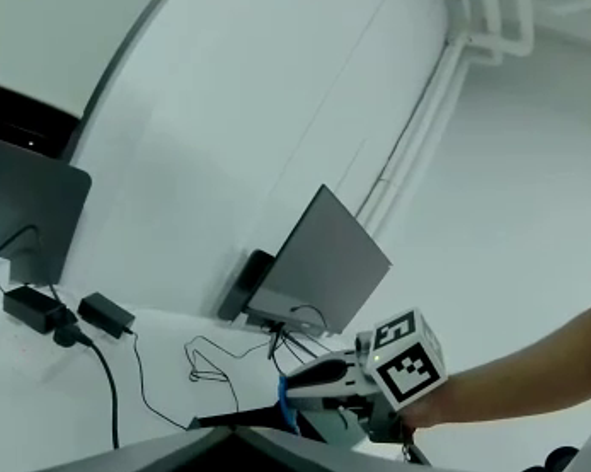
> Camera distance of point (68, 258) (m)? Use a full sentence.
In this image, the depth of point (68, 258) is roughly 0.426 meters.
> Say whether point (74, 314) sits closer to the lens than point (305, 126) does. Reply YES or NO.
YES
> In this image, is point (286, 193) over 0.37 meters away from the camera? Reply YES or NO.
YES
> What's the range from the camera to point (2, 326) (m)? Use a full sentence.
In this image, the depth of point (2, 326) is roughly 0.213 meters.
